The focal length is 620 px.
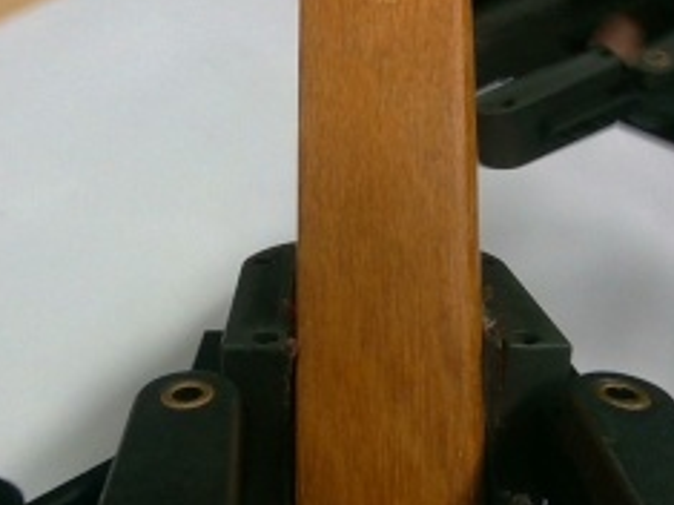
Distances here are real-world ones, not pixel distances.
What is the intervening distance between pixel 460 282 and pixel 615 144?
37.8 centimetres

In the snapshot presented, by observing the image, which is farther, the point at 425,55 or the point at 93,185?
the point at 93,185

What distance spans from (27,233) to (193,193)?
0.08 metres

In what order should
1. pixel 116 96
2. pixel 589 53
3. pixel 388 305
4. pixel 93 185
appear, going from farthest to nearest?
pixel 116 96, pixel 93 185, pixel 589 53, pixel 388 305

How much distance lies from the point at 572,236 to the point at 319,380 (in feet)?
1.00

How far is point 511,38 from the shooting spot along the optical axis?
0.19 m

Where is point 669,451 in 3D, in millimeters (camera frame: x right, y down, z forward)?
(34, 21, 65)

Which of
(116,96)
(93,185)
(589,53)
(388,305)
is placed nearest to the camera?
(388,305)

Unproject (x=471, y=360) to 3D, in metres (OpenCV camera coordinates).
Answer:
(0.017, 0.013, 0.077)

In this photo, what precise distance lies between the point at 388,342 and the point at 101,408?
201 millimetres

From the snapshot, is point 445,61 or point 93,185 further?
point 93,185

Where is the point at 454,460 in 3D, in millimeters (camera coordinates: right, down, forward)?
(14, 25, 74)

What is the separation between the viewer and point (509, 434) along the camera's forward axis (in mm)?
80

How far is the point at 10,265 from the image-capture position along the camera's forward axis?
280 mm

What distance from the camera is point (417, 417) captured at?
0.07 m

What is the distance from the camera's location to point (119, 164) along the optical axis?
0.33 metres

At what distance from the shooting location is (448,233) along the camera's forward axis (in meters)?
0.08

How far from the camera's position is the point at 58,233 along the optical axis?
11.66 inches

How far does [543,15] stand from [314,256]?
0.486 ft

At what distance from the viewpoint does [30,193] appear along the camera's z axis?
310 millimetres

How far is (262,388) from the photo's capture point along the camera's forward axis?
0.08 meters

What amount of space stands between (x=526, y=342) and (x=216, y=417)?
4.0cm

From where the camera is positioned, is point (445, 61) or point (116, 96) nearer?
point (445, 61)
